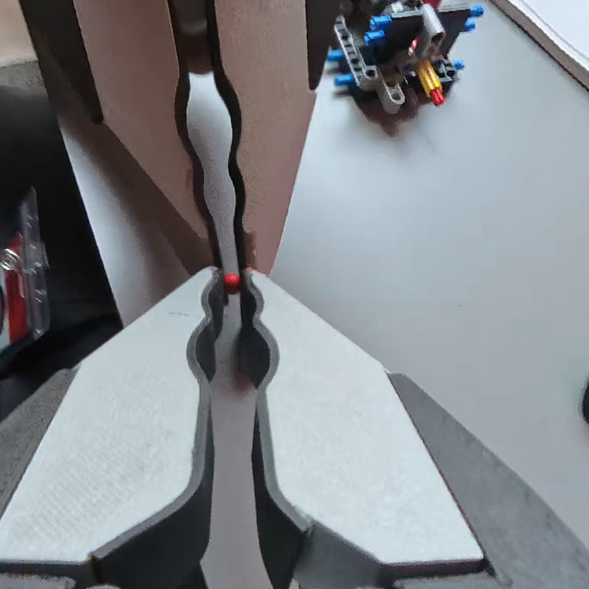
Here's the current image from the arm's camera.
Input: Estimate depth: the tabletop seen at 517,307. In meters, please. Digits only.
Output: 0.240
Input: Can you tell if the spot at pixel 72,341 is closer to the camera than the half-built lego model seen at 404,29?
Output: No
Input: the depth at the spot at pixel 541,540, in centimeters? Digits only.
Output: 7.0
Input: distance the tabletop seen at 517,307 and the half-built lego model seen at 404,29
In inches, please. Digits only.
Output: 5.4
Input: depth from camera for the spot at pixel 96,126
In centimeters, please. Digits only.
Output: 24.1
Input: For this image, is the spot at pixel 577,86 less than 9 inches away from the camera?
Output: No
